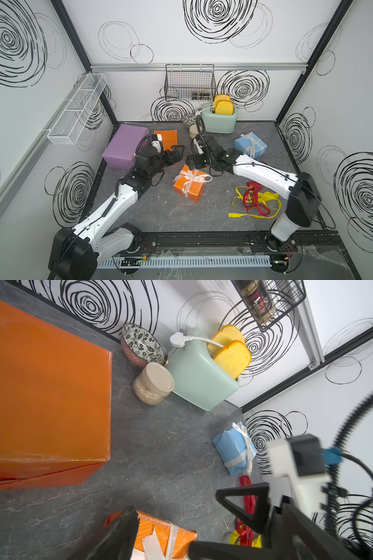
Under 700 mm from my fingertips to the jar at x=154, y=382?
yes

